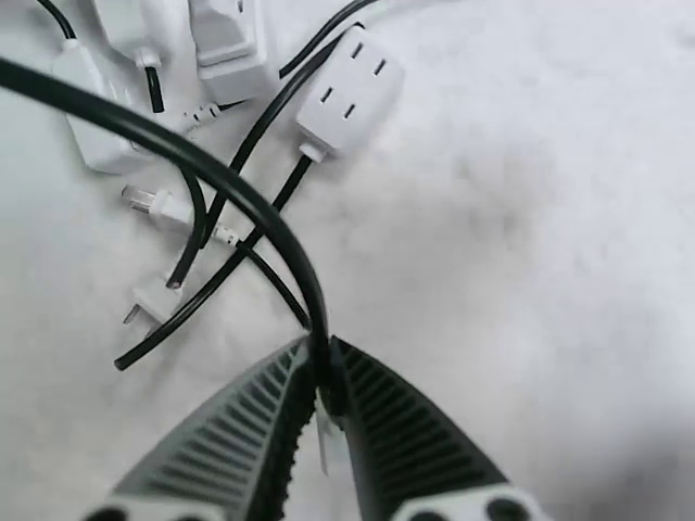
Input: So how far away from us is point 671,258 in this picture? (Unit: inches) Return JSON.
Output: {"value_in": 8.8}
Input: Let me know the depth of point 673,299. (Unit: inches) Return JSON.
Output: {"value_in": 8.8}
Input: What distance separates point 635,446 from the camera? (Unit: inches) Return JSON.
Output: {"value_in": 8.9}
